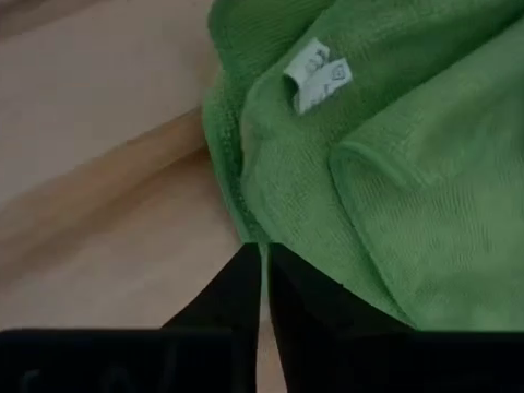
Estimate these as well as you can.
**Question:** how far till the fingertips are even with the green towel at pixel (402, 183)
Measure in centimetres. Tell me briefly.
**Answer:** Approx. 3.0 centimeters.

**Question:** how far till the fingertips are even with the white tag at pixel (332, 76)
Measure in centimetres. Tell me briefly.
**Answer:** Approx. 4.0 centimeters.

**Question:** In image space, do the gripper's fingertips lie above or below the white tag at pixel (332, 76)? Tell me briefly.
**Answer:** The gripper's fingertips appear below the white tag at pixel (332, 76) in the image.

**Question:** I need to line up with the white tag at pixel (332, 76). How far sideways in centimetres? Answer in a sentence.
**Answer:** It's 2.6 centimeters to the right.

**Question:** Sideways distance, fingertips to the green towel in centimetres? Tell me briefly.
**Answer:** Best guess: 5.3 centimeters to the right.

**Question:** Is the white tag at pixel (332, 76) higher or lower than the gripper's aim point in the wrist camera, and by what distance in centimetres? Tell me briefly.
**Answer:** Approximately 5.4 centimeters up.

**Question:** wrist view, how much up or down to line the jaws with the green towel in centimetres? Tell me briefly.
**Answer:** Target offset 1.6 centimeters up.

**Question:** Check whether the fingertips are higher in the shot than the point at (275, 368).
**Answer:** Yes.

